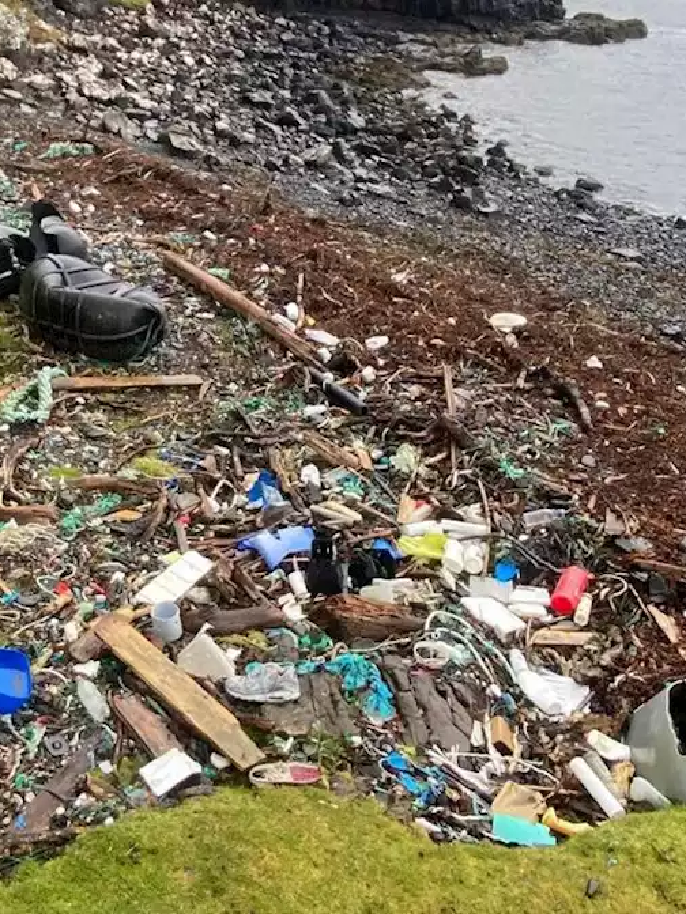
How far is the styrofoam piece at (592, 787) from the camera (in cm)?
436.7
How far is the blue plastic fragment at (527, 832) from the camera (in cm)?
408.2
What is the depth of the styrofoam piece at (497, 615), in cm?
537.9
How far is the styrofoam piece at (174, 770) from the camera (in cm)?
407.0
